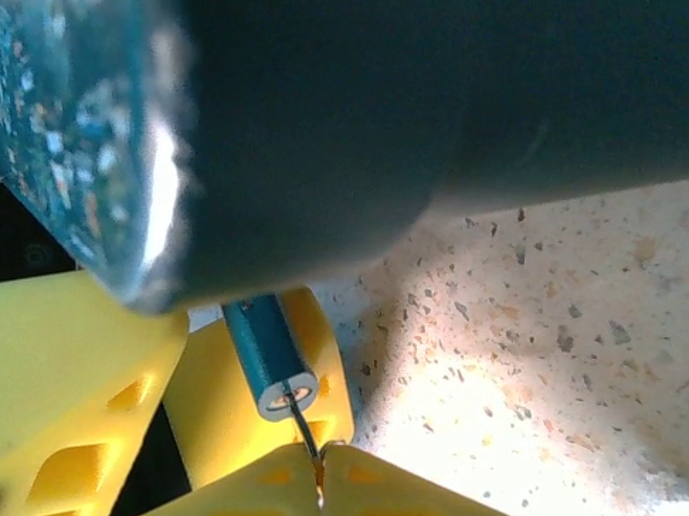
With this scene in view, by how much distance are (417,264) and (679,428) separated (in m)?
0.058

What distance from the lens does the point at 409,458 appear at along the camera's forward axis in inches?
5.43

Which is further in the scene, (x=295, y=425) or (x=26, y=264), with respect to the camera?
(x=26, y=264)

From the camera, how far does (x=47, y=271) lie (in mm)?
159

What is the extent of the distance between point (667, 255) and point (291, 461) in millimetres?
61

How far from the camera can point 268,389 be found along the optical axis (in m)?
0.096

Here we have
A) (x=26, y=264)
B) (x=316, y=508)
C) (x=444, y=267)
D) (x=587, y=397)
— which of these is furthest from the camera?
(x=26, y=264)

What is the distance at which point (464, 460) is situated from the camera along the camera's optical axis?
0.397 ft

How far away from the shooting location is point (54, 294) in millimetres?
81

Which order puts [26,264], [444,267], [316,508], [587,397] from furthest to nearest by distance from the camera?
[26,264], [444,267], [587,397], [316,508]

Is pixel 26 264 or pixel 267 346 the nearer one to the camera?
pixel 267 346

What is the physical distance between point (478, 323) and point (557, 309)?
0.019 metres

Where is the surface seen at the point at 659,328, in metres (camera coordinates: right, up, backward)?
(0.045, -0.010, -0.082)

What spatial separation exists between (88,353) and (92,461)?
18 millimetres

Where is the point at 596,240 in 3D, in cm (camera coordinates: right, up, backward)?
(3.9, 0.3, -8.8)

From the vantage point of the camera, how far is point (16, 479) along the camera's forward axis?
7.1 cm

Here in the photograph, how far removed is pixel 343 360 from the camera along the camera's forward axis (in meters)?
0.155

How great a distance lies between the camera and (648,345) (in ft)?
0.274

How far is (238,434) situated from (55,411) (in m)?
0.049

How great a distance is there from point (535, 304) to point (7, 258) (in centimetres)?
13.9

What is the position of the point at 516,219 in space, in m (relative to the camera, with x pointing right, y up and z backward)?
(0.030, 0.007, -0.099)

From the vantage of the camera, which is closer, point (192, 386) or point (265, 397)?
point (265, 397)

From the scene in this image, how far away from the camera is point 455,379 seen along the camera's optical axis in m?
0.119
